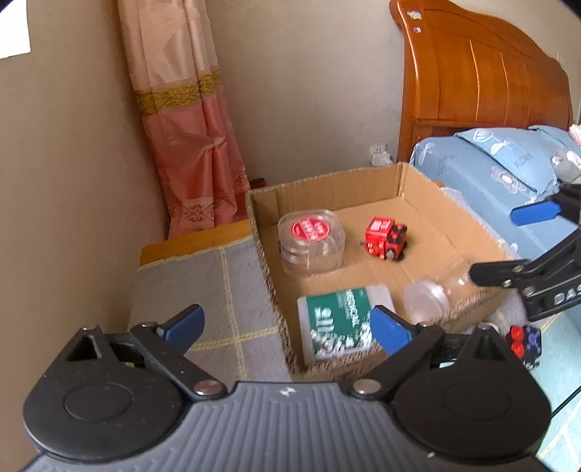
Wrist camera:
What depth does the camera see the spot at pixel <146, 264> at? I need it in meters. Approximately 0.362 meters
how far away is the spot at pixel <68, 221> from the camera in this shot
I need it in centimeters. Approximately 26.3 centimeters
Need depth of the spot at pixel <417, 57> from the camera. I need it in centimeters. Approximately 71.9 centimeters
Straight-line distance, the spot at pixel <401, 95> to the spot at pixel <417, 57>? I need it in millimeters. Approximately 250 millimeters
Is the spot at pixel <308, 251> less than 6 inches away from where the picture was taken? No
